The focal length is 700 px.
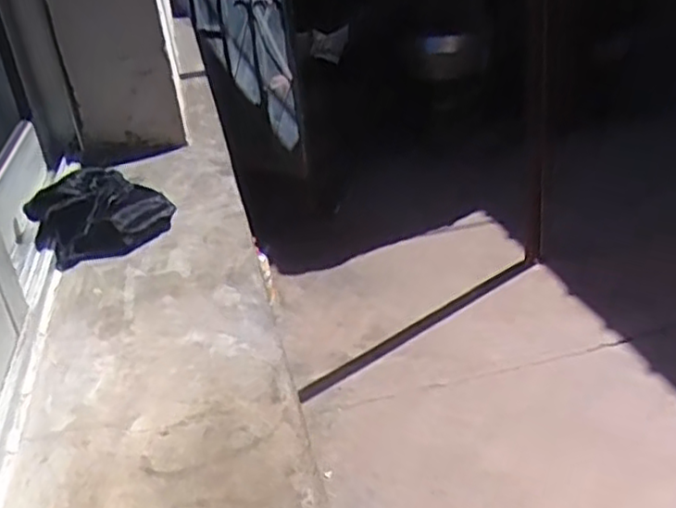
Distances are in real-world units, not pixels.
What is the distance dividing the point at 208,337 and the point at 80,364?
10.5cm

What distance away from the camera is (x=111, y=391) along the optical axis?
1.748ft

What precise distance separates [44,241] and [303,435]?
0.388 metres

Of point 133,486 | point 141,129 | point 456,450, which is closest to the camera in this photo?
point 133,486

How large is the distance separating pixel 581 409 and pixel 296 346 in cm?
84.7

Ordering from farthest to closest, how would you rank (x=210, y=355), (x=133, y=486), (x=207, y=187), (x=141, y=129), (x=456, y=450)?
(x=456, y=450), (x=141, y=129), (x=207, y=187), (x=210, y=355), (x=133, y=486)

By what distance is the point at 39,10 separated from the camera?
0.930 meters

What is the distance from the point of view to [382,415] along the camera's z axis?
1898 mm

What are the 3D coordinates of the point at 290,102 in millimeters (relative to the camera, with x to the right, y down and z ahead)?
(-193, -614, 2853)

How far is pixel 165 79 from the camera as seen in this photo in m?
0.985

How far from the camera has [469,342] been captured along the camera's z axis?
2.161 metres

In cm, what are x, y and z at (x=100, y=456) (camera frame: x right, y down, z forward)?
(-15.9, 13.5, 47.0)

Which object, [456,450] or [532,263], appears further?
[532,263]

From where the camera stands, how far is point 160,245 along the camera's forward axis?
753 millimetres

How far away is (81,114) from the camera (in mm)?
1000

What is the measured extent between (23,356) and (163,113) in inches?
21.15

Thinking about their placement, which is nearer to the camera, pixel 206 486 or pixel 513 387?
pixel 206 486

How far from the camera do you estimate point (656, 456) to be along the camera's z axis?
165.6 cm

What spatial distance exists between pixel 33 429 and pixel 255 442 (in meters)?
0.158

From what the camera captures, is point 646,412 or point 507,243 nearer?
point 646,412

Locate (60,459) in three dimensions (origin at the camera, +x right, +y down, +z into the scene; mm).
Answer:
(-185, 137, 469)

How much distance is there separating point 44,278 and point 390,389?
1428 mm

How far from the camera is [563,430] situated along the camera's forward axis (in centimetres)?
179.8
